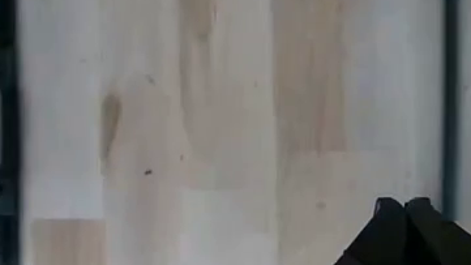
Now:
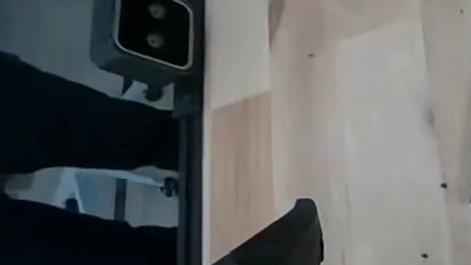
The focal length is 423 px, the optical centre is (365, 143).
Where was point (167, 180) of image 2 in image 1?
hidden
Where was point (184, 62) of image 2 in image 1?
out of view
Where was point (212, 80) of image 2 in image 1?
[31, 180]
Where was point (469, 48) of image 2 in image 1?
[325, 253]
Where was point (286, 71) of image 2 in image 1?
[122, 203]
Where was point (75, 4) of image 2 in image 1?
out of view
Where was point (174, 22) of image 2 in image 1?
out of view
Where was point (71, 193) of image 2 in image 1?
out of view
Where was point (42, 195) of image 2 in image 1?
out of view
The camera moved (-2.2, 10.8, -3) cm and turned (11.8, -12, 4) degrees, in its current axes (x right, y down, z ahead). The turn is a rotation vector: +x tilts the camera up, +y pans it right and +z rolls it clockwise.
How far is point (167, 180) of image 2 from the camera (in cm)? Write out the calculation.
In image 1: hidden, so can't triangulate
Estimated depth: about 139.5 cm
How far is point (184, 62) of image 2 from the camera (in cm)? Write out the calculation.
In image 1: out of view, so can't triangulate
Estimated depth: about 24.1 cm
